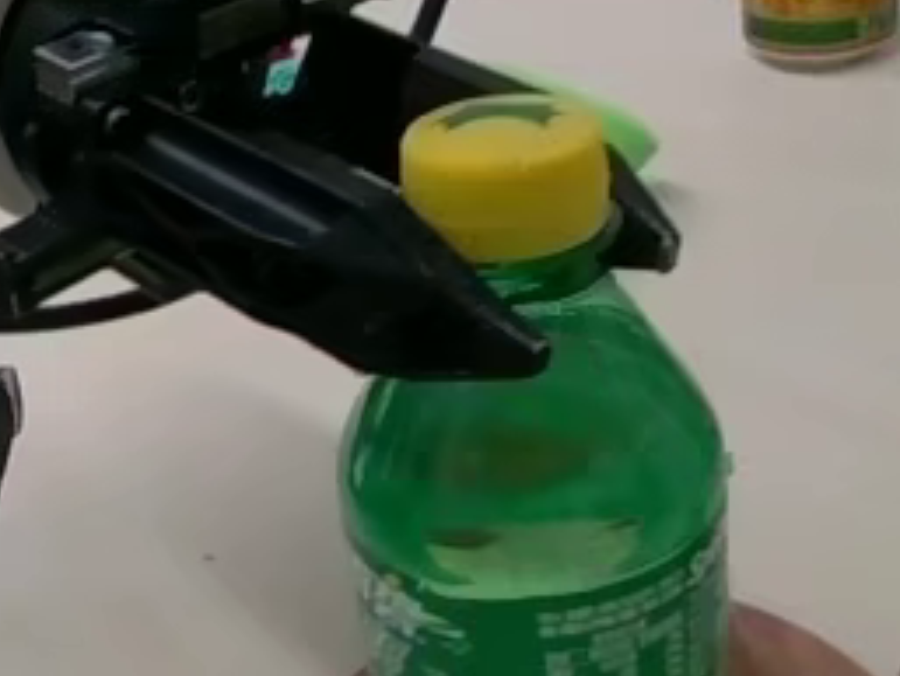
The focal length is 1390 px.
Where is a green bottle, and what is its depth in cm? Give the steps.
Location: (530, 520)
Opposite edges: (355, 549), (723, 549)
Span in the image = 723 − 355 = 368 px
Physical span ≈ 5.6 cm
Distance from the camera = focal length × physical span ÷ span in the image = 1390 × 5.6 ÷ 368 = 21.2 cm
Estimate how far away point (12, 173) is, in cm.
24.1
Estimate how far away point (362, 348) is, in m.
0.196
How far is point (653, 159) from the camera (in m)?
0.543
